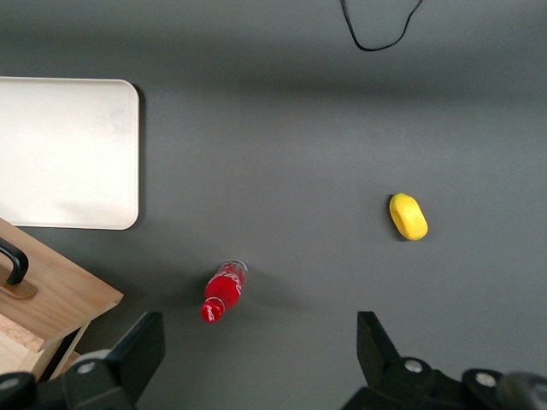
Input: Please tell me the depth of point (271, 277) as seen from the camera. A rough figure will do.
Output: 0.61 m.
Input: How far does point (44, 166) lie from the point of view of this shot? A rough figure will do.
Output: 0.60 m.
Input: How far away does point (259, 122) sit from the point where this was shot? A rough figure will do.
Output: 0.59 m.
